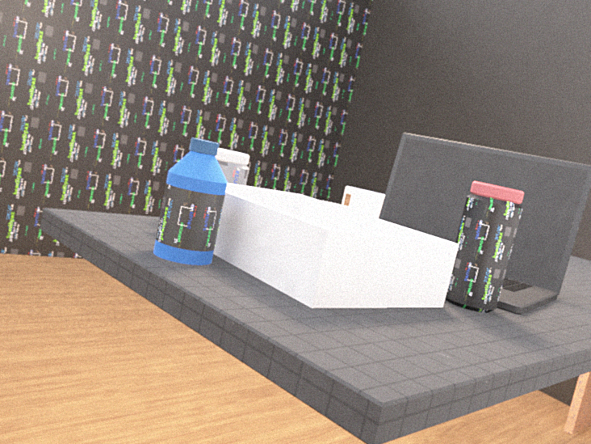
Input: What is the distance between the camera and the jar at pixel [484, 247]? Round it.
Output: 66 cm
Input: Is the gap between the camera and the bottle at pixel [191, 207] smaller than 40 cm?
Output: no
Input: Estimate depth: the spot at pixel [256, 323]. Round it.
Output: 46 cm
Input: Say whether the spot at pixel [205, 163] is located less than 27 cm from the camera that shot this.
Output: no
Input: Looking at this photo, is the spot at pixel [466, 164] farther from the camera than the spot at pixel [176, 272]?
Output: yes
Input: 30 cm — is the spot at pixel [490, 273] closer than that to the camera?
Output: no
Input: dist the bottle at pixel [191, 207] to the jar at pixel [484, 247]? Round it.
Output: 33 cm
